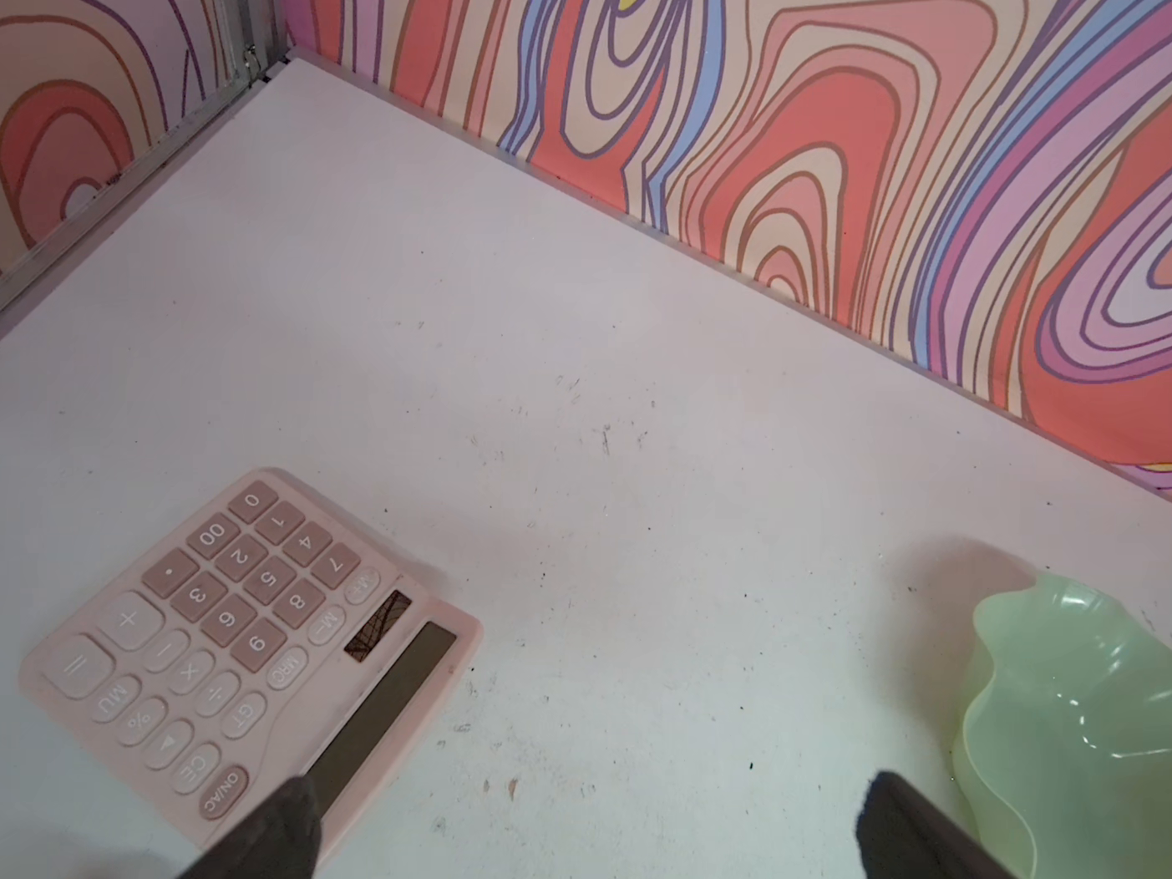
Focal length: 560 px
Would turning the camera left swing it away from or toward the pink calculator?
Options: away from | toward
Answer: toward
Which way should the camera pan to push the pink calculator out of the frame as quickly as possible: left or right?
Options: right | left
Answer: right
